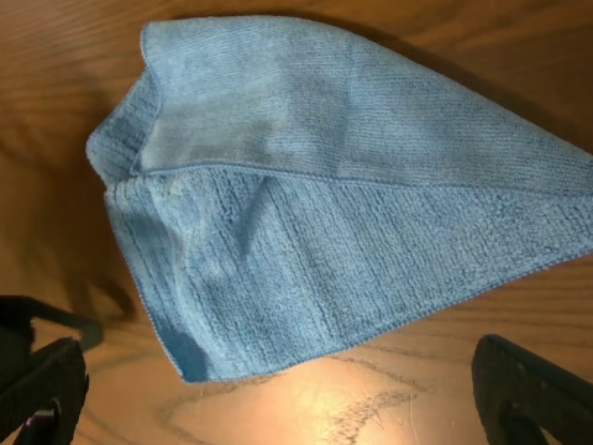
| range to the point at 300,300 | 23.9 centimetres |
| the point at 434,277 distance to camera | 21.3 centimetres |
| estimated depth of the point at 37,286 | 35.0 centimetres |
